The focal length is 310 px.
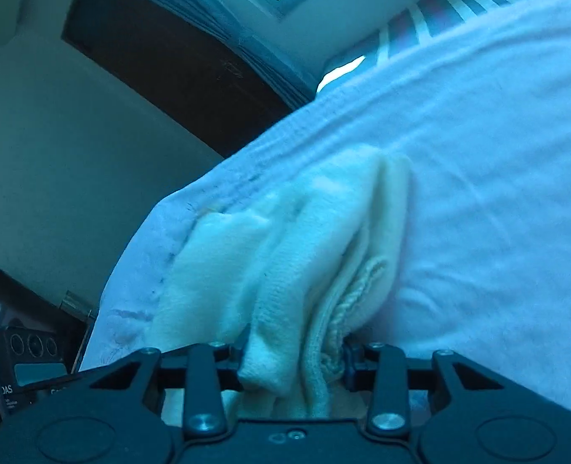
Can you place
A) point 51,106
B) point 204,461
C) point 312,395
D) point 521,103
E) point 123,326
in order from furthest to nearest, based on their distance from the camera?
1. point 51,106
2. point 123,326
3. point 521,103
4. point 312,395
5. point 204,461

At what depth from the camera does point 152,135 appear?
2273mm

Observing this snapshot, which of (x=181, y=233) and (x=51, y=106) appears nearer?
(x=181, y=233)

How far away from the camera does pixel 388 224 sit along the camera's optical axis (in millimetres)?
143

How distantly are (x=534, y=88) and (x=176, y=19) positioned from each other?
212.6 centimetres

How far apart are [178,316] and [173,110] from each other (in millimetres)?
2493

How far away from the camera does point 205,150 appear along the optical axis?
253.3 centimetres

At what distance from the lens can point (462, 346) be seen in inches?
4.15

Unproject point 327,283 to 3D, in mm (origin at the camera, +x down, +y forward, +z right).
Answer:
(21, 126, 17)

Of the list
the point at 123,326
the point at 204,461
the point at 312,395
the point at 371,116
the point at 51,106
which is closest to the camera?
the point at 204,461

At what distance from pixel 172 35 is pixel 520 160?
2.215 metres

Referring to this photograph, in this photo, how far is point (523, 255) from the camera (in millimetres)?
103

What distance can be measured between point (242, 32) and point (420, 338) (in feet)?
6.157

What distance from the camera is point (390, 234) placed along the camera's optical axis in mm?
141

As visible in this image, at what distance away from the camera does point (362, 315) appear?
0.404 ft

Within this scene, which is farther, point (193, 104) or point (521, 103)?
point (193, 104)

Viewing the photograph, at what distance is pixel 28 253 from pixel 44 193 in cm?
41.6

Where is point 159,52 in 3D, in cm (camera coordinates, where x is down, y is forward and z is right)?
(-129.0, 184.1, -89.7)

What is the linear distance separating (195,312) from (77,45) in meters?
2.863

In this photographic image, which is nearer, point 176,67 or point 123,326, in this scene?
point 123,326

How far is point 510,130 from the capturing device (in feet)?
0.447

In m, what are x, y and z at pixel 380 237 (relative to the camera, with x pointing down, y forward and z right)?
(0.002, 0.139, 0.043)

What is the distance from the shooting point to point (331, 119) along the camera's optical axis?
31.6 cm
